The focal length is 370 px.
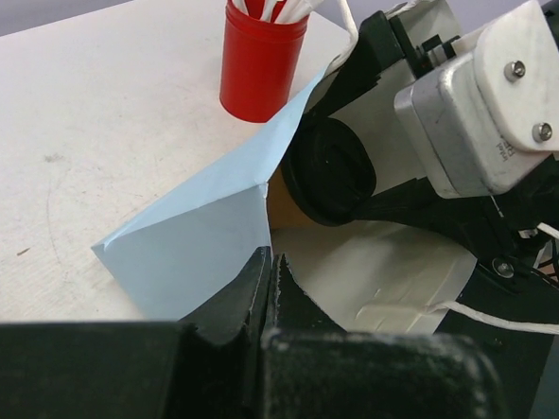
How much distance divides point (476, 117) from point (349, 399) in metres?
0.098

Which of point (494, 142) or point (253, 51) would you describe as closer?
point (494, 142)

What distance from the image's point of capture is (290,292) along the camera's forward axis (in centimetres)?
9.8

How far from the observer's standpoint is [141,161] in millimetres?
477

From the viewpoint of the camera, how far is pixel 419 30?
0.216m

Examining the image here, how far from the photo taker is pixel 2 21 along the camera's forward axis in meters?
0.584

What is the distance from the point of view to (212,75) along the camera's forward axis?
0.607m

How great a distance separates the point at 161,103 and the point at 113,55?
0.133 meters

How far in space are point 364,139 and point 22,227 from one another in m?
0.363

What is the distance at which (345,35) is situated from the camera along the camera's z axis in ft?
2.528

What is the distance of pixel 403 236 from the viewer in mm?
274

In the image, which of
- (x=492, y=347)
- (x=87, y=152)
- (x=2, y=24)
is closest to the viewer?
(x=492, y=347)

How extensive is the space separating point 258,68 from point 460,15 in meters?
0.450

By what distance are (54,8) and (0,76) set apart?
19.1cm

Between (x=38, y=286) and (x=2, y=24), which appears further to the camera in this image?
(x=2, y=24)

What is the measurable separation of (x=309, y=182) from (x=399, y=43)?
10.7 cm

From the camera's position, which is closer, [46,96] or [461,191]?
[461,191]

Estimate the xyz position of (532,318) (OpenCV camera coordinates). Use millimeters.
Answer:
(314, 135, 451)

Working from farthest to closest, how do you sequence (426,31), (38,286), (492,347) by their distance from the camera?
1. (492,347)
2. (38,286)
3. (426,31)

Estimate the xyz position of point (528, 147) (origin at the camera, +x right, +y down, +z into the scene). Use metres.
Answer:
(0.071, -0.018, 0.104)

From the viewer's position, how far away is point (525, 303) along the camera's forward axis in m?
0.462

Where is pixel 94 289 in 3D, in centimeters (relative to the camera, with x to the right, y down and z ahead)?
(-18.5, 8.0, 37.1)

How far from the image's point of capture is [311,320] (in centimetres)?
8.0
